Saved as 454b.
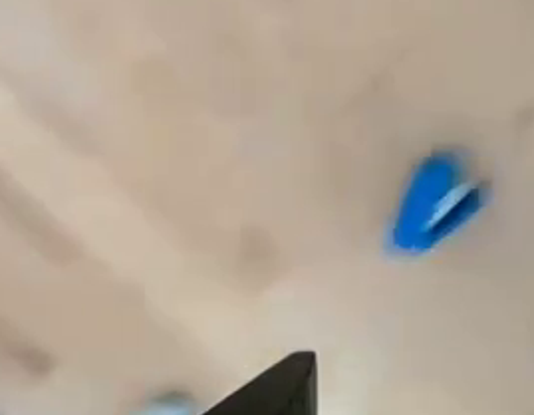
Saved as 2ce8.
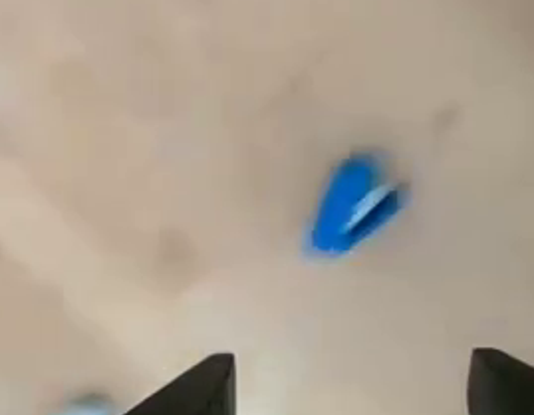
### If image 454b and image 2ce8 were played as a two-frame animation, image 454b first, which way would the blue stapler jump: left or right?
left

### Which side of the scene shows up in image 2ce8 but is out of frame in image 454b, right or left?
right

